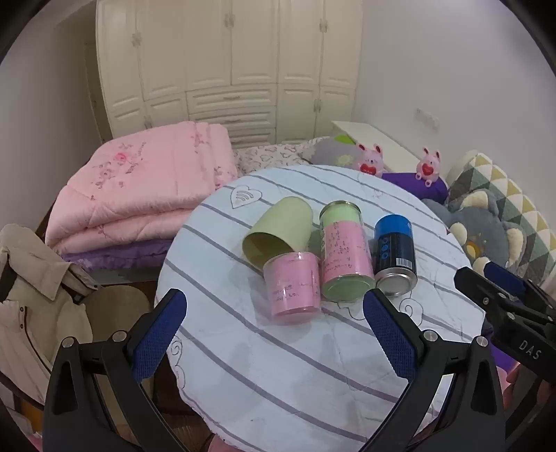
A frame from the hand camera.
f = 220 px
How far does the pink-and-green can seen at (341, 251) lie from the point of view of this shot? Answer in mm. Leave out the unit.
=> 246
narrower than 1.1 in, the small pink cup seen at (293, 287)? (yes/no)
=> No.
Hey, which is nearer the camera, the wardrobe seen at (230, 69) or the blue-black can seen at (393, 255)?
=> blue-black can
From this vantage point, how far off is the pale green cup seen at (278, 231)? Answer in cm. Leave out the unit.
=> 25.0
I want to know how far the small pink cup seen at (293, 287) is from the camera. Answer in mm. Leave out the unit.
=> 218
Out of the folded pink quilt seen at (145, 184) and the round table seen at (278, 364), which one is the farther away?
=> folded pink quilt
